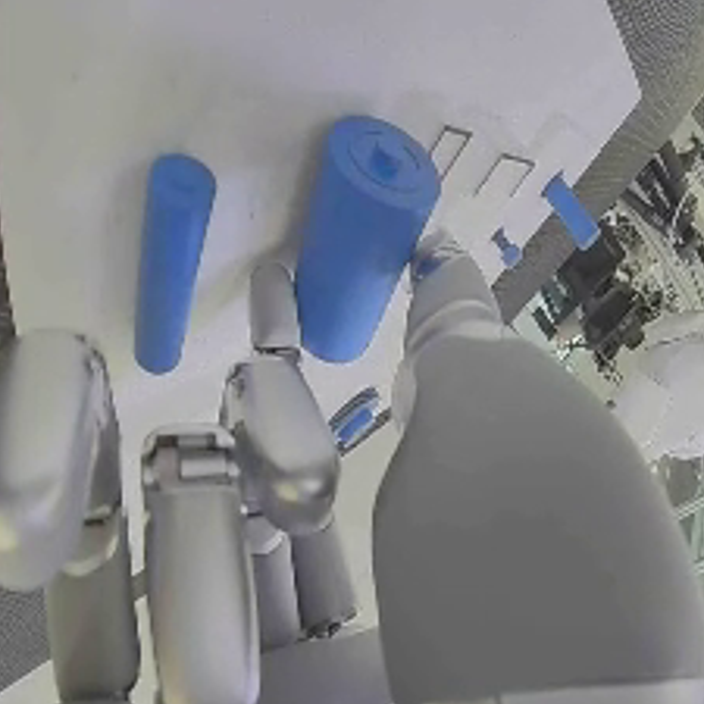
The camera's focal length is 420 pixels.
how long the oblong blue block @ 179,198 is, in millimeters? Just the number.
49

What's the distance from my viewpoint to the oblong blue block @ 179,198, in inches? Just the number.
3.0

